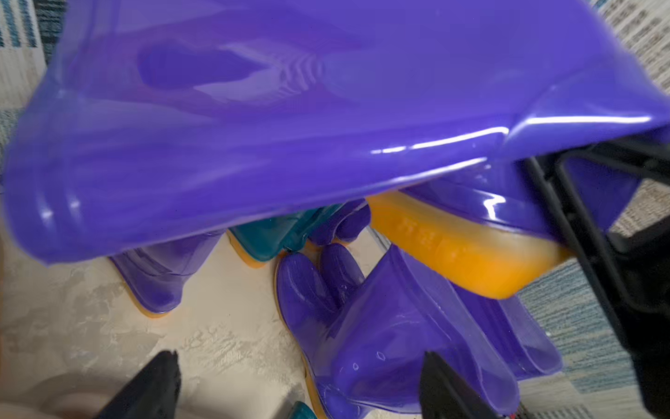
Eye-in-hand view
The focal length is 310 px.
less depth (the surface at (572, 166) vs the surface at (110, 337)): the surface at (572, 166)
the surface at (77, 360) depth value: 35.1 centimeters
distance from camera to the surface at (103, 292): 39.8 centimeters
depth of the surface at (11, 105): 35.3 centimeters
